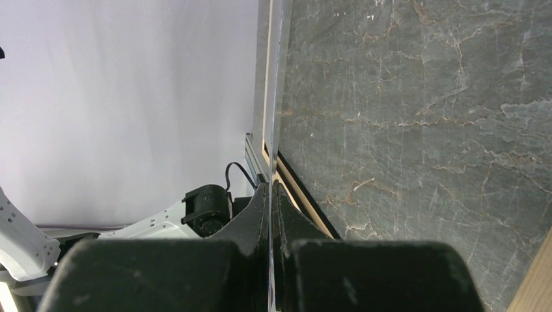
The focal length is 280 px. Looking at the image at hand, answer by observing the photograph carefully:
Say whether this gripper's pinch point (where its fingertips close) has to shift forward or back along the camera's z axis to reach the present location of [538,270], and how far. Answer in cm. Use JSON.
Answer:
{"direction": "back", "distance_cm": 5.4}

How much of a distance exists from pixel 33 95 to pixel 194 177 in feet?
1.38

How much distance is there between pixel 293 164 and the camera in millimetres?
408

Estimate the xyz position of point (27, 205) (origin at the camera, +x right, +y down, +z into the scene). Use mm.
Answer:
(-669, 132, 754)

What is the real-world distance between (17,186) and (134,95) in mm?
401

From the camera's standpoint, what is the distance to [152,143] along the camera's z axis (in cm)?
75.0

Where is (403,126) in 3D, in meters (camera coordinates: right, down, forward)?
(0.085, -0.020, 0.184)

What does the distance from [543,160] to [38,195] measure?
0.98 meters

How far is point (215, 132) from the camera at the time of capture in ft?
2.54

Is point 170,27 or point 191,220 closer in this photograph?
point 191,220

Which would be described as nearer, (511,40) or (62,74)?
(511,40)

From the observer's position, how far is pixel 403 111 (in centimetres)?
18.4

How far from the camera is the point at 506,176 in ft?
0.40

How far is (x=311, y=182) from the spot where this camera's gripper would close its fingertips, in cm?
20.1

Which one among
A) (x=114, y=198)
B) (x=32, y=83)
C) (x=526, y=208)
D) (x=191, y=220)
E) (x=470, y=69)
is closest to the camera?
(x=526, y=208)

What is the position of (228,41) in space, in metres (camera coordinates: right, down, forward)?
(-0.113, -0.282, 0.682)

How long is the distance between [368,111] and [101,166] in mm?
754

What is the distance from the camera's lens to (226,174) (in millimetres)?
793

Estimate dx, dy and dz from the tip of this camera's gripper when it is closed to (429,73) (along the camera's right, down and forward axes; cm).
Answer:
(9.1, -6.5, 1.2)

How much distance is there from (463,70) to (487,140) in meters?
0.04

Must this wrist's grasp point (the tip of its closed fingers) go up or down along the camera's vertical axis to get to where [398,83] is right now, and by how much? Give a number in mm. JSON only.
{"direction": "up", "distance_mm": 66}

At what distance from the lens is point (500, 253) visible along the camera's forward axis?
0.13 m

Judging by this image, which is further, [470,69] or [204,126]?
[204,126]

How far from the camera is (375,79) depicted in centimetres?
21.3

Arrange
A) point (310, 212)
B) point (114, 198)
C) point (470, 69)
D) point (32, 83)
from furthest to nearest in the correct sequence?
point (114, 198) → point (32, 83) → point (310, 212) → point (470, 69)

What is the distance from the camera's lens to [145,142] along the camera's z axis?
0.74 meters

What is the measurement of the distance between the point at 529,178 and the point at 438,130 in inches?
2.00
